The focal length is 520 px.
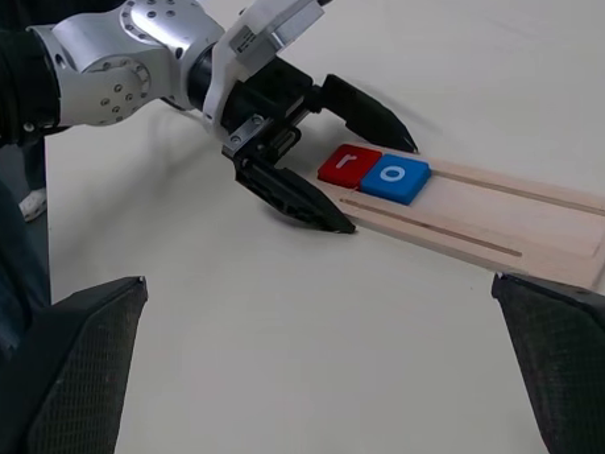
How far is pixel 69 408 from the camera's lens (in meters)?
0.06

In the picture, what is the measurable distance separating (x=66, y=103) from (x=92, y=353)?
28.1 centimetres

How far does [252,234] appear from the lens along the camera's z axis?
0.32 m

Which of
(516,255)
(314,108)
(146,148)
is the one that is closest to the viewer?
(516,255)

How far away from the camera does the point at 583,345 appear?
77mm

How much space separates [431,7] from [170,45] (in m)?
0.25

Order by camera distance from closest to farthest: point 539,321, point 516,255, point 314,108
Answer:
point 539,321
point 516,255
point 314,108

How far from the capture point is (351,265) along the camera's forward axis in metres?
0.28

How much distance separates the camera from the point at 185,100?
13.59 inches

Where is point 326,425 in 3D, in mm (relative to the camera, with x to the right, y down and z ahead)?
(10, 82, 212)

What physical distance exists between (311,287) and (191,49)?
168 millimetres

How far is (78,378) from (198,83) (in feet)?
0.94

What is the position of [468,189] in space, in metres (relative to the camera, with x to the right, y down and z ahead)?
(0.091, -0.021, 0.294)

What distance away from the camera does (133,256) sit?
33.0 cm

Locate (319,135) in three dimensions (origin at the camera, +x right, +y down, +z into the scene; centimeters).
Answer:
(1.2, -6.5, 37.3)

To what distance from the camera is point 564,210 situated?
26.5cm

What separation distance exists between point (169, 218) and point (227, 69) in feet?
0.38

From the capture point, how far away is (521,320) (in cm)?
9.7

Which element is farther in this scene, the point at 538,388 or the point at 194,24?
the point at 194,24

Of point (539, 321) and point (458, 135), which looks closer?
point (539, 321)

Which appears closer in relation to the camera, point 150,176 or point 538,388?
point 538,388

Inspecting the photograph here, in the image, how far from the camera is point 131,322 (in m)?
0.09

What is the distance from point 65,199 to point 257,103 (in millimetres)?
197
